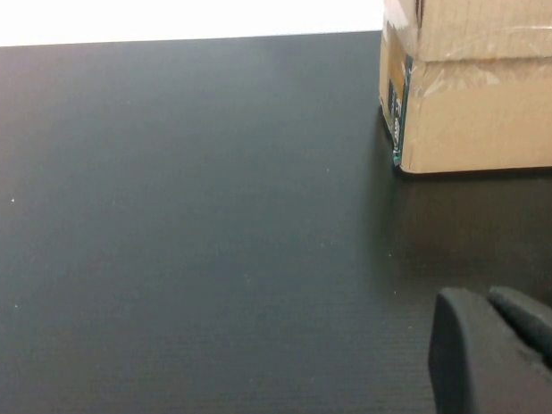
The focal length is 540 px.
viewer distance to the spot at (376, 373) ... 23.9 cm
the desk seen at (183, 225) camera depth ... 32.2 cm
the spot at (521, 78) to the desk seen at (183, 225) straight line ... 20.6 cm
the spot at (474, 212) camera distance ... 31.8 cm
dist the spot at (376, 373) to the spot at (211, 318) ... 8.3 cm
